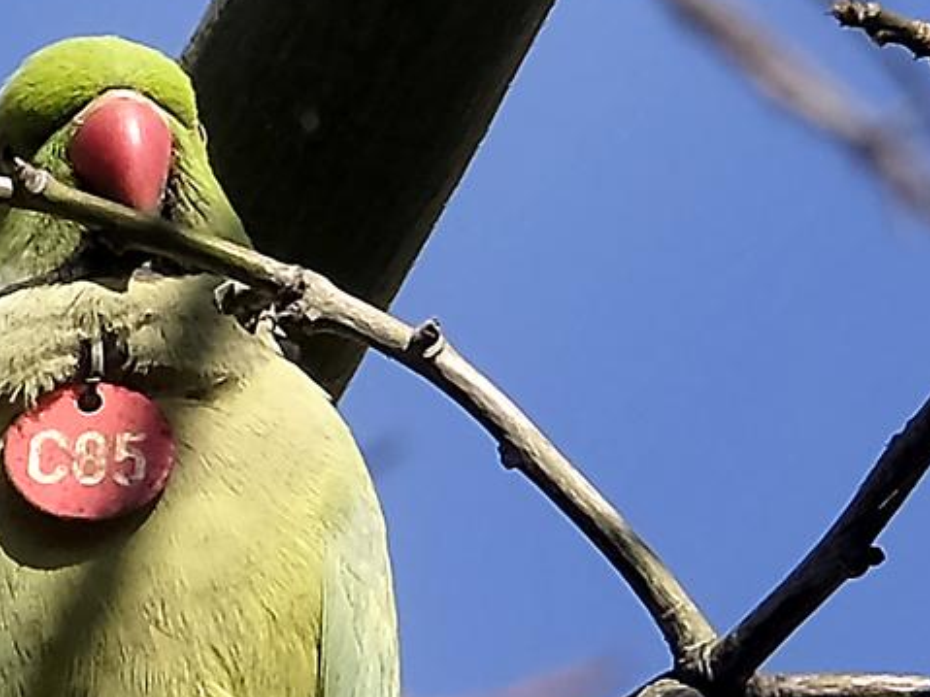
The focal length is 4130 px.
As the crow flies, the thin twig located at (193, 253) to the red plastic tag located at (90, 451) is 15 cm.
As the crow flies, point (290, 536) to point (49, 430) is 4 cm.
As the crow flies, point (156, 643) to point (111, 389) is 5 cm.
